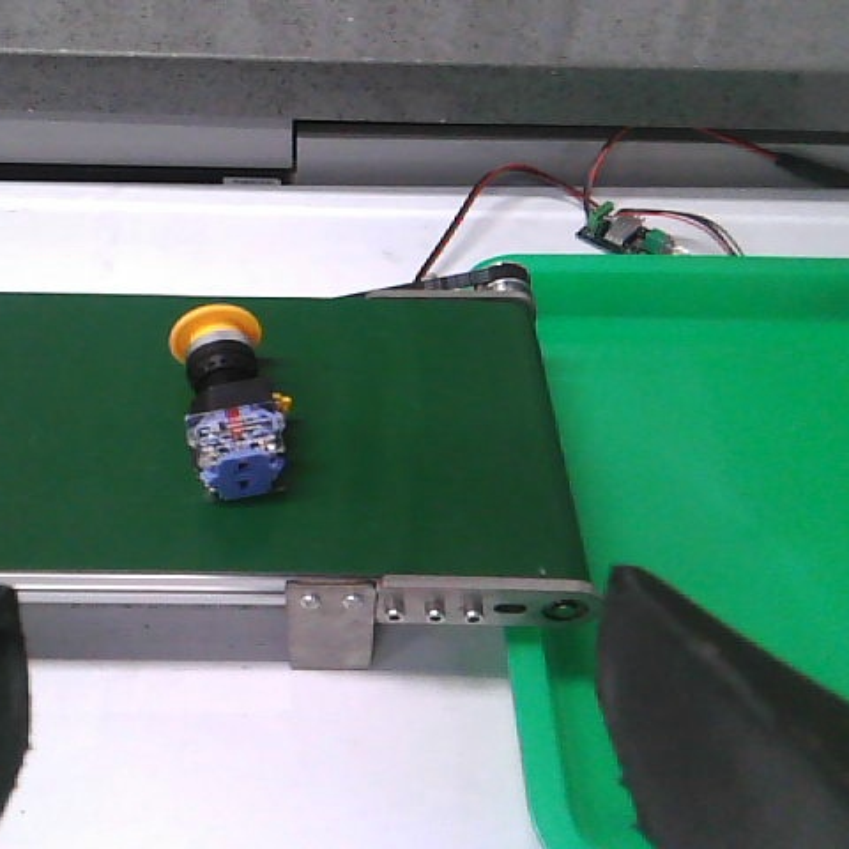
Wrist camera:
how much distance between gripper fingers and the green tray at [713, 379]
Use metres. A rough figure will do. Digits only.
=> 0.41
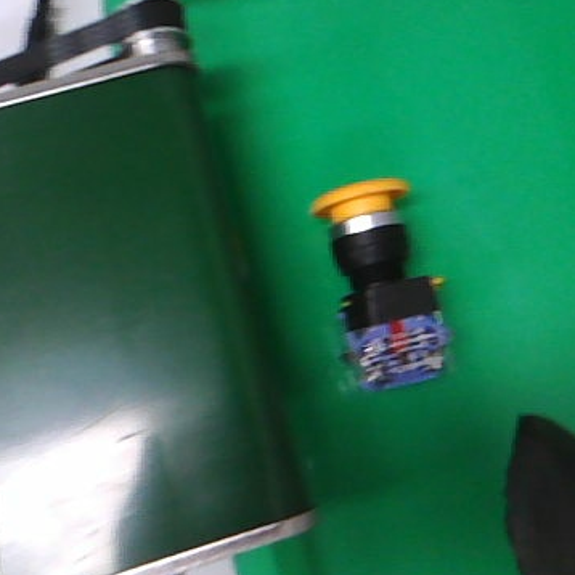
how much distance between gripper fingers and the green tray at [545, 63]
Use metres. A rough figure will do. Digits only.
=> 0.28
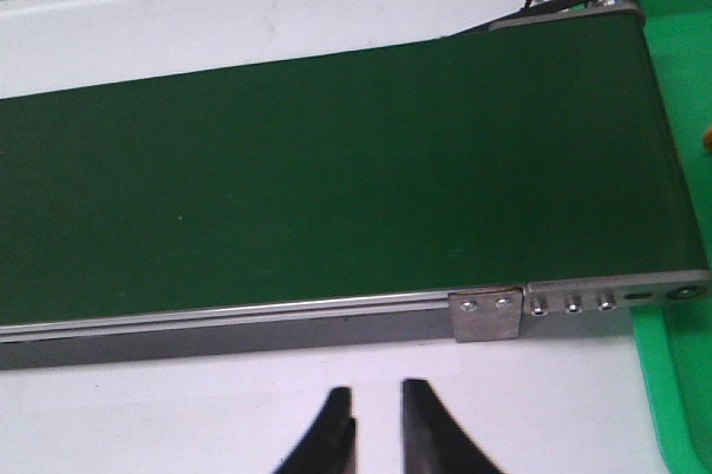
how much distance between gripper fingers and the green tray at [697, 348]
Use metres. A rough figure will do. Digits only.
=> 0.24
